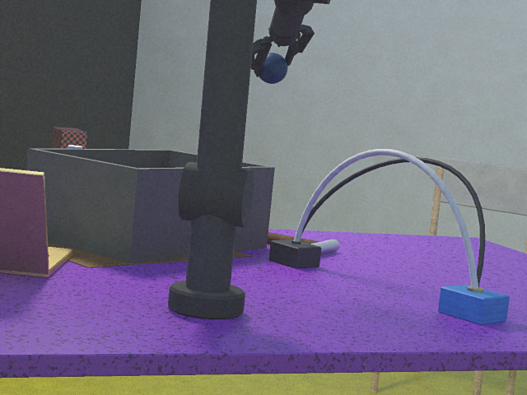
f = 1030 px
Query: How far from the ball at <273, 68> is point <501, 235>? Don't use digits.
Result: three hundred fifty centimetres
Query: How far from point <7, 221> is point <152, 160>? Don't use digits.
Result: seventy centimetres
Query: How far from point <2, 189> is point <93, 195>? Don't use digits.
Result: thirty-five centimetres
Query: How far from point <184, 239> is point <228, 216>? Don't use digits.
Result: forty-seven centimetres
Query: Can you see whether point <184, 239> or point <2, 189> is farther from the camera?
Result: point <184, 239>
